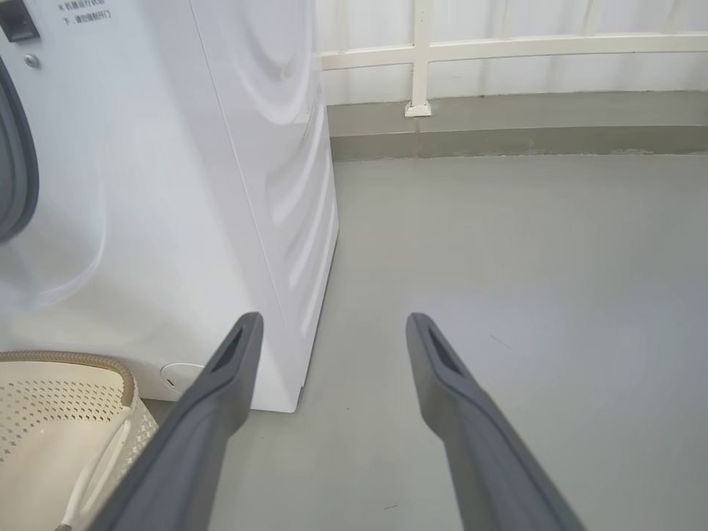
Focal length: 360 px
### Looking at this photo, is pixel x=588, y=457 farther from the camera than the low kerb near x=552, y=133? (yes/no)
No

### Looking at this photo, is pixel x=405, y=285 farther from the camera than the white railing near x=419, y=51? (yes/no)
No

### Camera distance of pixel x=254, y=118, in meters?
0.293 m

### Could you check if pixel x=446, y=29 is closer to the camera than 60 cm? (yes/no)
No

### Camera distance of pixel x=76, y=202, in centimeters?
26.3 cm

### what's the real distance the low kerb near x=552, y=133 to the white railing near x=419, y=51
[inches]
14.6 in

